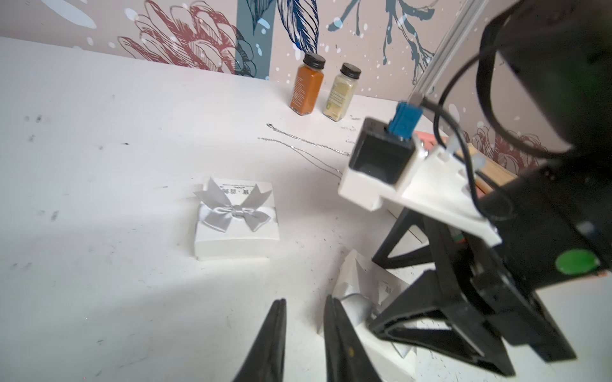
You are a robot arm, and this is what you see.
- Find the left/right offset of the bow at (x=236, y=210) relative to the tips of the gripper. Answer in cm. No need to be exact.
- 6 cm to the left, more or less.
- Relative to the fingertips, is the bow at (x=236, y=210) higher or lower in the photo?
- The bow at (x=236, y=210) is higher in the photo.
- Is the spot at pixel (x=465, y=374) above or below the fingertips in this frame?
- In the frame, the spot at pixel (x=465, y=374) is below the fingertips.
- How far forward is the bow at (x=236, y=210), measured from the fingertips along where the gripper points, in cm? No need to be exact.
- Estimated 11 cm.
